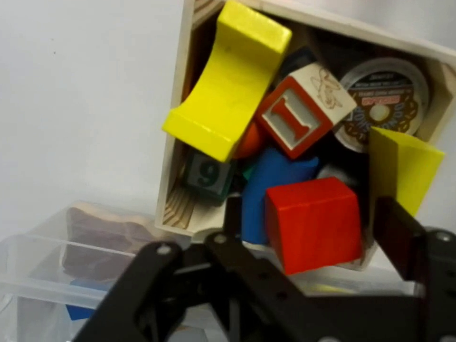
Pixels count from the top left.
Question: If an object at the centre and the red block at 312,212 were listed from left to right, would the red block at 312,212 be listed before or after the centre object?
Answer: after

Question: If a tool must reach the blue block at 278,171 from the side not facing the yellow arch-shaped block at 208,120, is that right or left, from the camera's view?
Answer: right

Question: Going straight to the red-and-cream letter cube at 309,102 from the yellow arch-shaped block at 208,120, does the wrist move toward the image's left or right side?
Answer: right

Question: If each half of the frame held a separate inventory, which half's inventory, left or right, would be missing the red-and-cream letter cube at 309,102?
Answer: left

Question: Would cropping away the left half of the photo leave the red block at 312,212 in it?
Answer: yes

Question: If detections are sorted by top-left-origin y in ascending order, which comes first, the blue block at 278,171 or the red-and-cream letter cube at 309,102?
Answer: the red-and-cream letter cube

